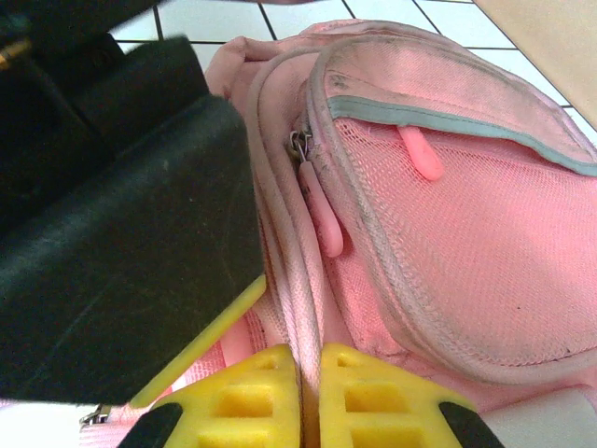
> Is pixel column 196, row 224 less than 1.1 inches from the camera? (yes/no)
No
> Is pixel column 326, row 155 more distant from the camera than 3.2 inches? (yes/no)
Yes
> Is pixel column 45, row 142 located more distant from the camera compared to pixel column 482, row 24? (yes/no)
No
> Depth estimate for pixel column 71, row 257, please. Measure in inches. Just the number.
2
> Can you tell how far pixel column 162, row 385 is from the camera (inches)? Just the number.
3
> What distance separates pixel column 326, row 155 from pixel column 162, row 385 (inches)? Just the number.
3
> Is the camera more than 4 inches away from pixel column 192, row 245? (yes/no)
No
